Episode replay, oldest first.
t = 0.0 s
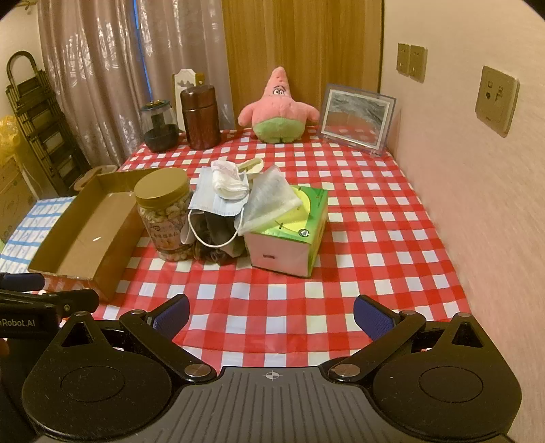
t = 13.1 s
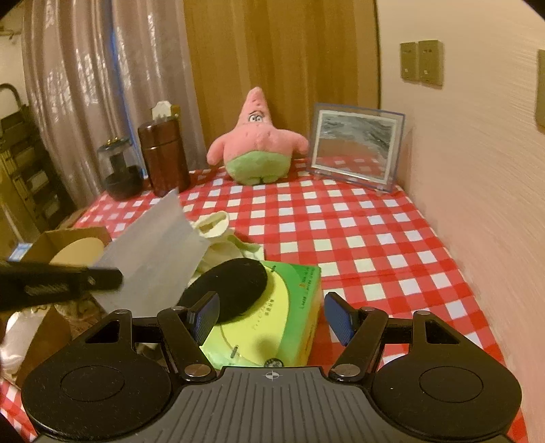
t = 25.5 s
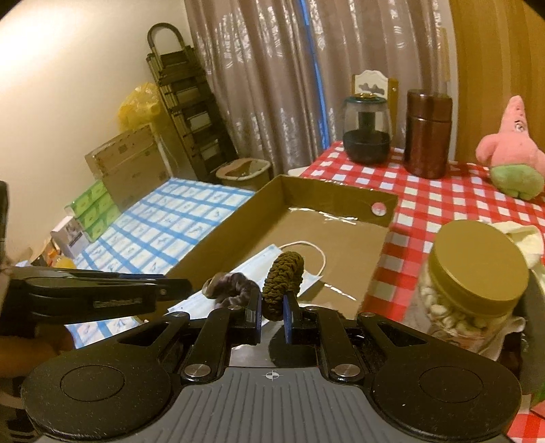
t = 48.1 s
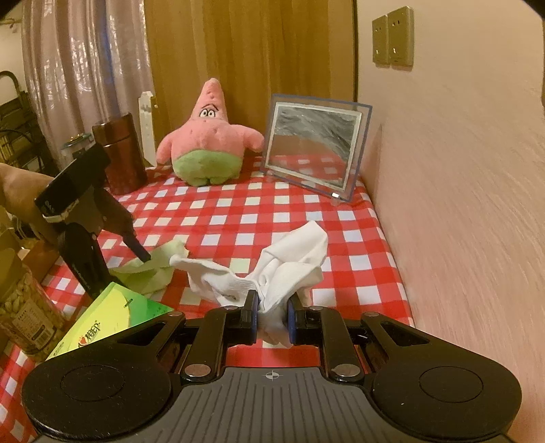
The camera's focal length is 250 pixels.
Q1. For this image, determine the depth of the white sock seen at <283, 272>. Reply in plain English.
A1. In this image, the depth of the white sock seen at <283, 272> is roughly 12.9 cm.

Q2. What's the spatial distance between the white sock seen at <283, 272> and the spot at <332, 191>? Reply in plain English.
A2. A string stretched from the white sock seen at <283, 272> to the spot at <332, 191> would measure 34.5 cm.

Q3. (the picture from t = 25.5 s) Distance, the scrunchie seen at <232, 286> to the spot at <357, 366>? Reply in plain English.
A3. The straight-line distance between the scrunchie seen at <232, 286> and the spot at <357, 366> is 22.3 cm.

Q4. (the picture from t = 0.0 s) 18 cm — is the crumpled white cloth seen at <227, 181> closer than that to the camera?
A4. no

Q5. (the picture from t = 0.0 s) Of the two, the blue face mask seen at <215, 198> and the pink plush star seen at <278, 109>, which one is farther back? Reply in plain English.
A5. Looking at the blue face mask seen at <215, 198> and the pink plush star seen at <278, 109>, the one further back is the pink plush star.

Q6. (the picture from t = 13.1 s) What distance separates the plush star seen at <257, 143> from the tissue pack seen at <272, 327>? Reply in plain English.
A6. The real-world distance between the plush star seen at <257, 143> and the tissue pack seen at <272, 327> is approximately 43.1 cm.

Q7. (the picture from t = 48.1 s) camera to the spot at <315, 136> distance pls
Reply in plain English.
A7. The spot at <315, 136> sits 43.2 cm from the camera.

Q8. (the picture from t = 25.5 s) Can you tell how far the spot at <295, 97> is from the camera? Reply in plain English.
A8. The distance from the camera to the spot at <295, 97> is 154.1 cm.

